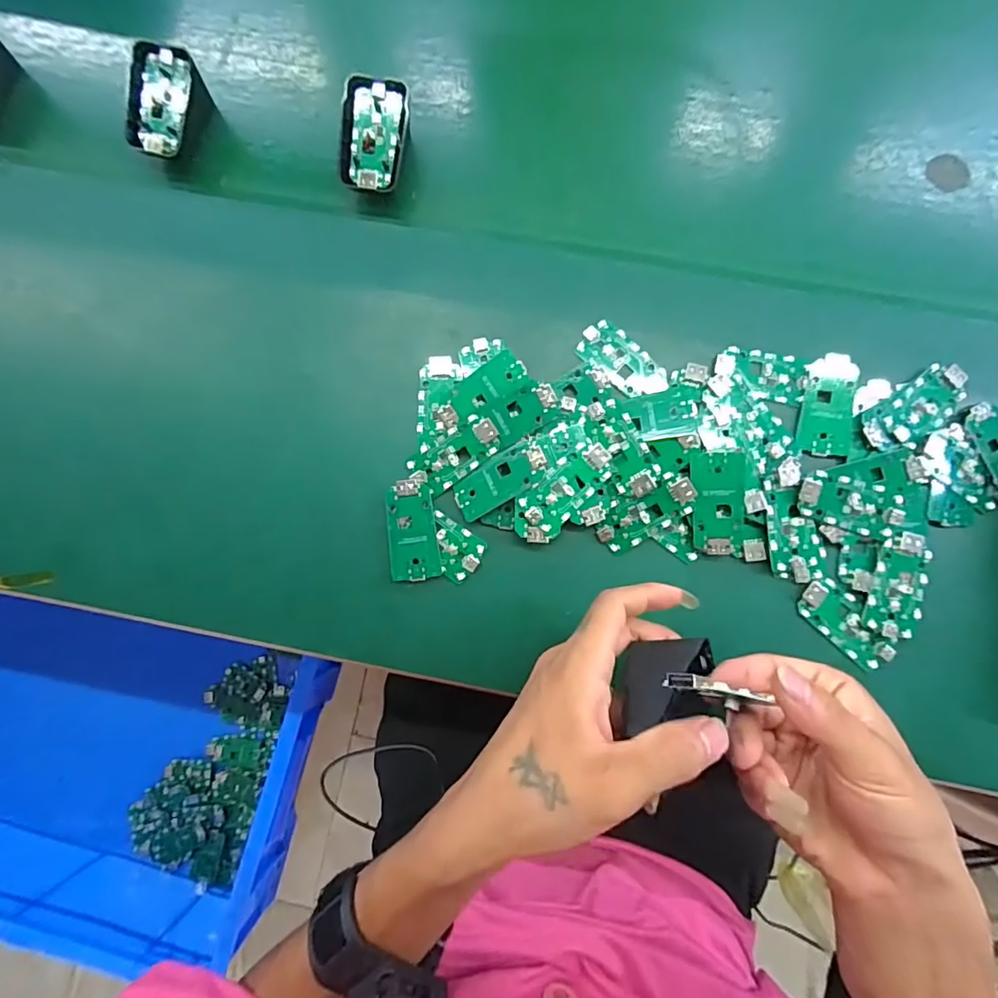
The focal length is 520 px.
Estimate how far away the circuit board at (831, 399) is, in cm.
33.7
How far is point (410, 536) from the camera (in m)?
0.33
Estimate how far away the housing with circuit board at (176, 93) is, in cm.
37.7
